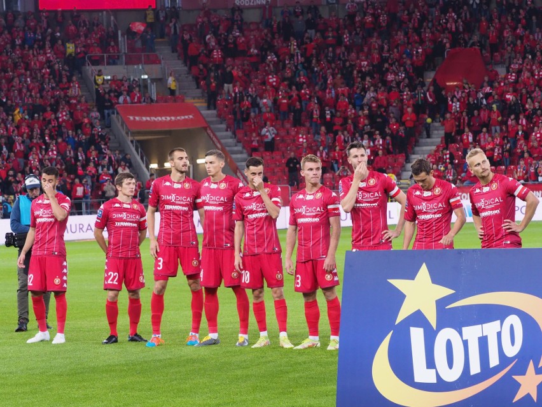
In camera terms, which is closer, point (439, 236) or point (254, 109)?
point (439, 236)

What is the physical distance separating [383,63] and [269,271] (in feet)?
198

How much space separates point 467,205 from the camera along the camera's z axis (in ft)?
182

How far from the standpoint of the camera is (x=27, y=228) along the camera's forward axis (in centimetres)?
2373

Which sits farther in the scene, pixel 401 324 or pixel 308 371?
pixel 308 371

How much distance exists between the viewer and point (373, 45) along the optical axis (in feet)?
261

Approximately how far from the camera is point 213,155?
19781mm

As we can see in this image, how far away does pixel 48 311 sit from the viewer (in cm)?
2430

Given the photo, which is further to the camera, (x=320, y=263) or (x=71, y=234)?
(x=71, y=234)

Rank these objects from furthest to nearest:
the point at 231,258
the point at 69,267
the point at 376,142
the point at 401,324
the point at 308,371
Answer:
the point at 376,142 > the point at 69,267 > the point at 231,258 > the point at 308,371 > the point at 401,324

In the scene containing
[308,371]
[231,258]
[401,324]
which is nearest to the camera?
[401,324]

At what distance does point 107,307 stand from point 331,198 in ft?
10.9

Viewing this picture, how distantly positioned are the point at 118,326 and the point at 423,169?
712 cm

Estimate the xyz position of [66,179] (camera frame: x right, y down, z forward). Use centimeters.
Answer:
(-725, -86, 6184)

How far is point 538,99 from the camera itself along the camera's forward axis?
69000 millimetres

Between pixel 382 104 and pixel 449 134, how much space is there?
503cm

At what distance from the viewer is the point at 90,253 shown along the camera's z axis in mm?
47250

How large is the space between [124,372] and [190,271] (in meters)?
3.56

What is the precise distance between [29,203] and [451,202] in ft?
24.6

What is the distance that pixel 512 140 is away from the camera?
214 ft

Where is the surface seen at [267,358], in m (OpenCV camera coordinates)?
(-0.04, 1.58, 17.72)

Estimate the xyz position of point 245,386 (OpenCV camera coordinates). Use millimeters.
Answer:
(-224, 1591, 15156)

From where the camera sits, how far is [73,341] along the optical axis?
21062 millimetres
